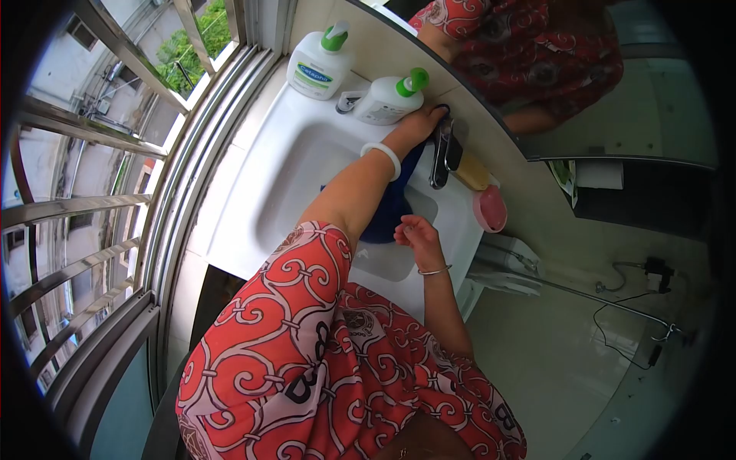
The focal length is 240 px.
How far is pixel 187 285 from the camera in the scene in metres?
0.418

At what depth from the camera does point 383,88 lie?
33.3 centimetres

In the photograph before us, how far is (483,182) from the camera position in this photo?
20.98 inches

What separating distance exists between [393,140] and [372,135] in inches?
4.75

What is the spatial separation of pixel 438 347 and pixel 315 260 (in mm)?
210

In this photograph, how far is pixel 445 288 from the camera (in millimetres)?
427

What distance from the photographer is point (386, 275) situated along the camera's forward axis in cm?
60.7

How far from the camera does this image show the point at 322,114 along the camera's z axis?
0.434 metres

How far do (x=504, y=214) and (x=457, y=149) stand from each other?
336 mm

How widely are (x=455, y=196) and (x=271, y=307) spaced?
1.754ft

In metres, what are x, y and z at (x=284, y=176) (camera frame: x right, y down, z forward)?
(-0.164, -0.101, 0.458)

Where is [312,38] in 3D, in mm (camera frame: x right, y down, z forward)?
(-76, -274, 260)

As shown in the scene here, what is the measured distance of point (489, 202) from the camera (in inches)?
21.17

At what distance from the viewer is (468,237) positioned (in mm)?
585

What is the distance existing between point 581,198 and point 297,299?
49.0 cm

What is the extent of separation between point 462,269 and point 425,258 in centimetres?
22.3

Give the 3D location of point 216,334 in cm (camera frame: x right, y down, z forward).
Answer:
(-11.2, 8.3, 14.0)

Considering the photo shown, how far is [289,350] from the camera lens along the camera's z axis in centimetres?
14.4
